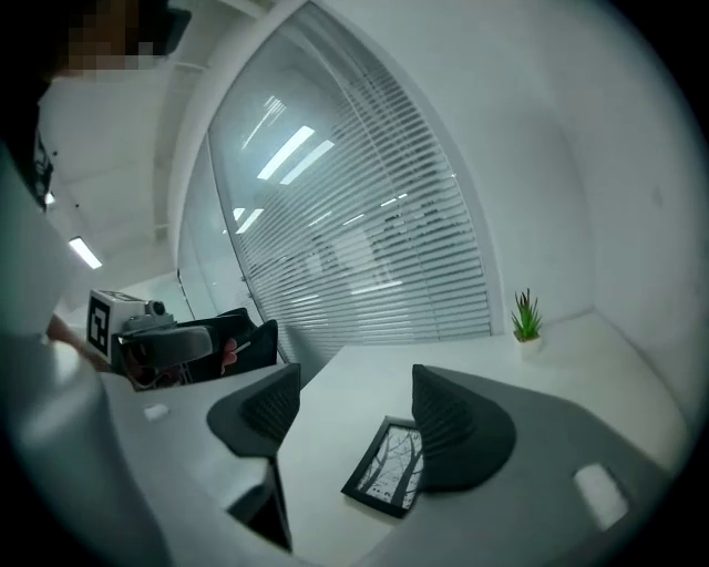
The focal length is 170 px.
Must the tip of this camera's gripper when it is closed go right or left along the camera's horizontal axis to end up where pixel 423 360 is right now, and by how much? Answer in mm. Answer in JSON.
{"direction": "right", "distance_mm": 187}

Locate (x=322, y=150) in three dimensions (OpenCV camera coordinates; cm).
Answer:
(-10.3, -43.3, 46.5)

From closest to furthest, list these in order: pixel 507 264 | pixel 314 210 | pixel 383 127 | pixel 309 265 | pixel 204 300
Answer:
pixel 507 264
pixel 383 127
pixel 314 210
pixel 309 265
pixel 204 300

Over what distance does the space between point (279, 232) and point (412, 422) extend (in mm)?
758

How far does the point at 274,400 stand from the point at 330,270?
54.0 centimetres

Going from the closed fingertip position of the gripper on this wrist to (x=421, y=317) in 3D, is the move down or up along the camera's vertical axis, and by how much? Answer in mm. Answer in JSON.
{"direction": "down", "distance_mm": 58}

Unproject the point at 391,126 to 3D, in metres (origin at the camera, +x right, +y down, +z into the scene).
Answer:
(0.103, -0.424, 0.357)

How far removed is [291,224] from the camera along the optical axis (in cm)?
61.8

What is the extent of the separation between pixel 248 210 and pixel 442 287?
0.91 m

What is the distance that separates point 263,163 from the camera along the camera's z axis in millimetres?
596

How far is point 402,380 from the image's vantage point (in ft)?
1.16

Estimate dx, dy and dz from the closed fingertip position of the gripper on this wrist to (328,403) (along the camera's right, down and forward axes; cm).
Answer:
(-5.7, 25.4, 25.2)

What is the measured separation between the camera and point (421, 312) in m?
0.48

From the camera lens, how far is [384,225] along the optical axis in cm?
46.1

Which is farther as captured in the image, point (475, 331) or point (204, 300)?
point (204, 300)

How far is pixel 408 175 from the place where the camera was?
391mm

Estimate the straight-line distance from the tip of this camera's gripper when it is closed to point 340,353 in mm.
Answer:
527

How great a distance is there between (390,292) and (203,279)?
80.03 inches

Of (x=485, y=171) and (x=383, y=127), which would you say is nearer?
(x=485, y=171)

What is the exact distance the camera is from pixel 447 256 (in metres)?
0.40

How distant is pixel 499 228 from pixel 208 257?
72.30 inches

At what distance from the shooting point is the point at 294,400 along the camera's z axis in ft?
0.26

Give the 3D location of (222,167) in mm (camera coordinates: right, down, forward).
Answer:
(-829, -710, 764)

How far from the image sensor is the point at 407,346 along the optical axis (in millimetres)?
479

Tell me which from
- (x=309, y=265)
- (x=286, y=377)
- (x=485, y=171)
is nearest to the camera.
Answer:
(x=286, y=377)

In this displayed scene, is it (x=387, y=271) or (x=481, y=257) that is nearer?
(x=481, y=257)

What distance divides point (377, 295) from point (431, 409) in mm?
465
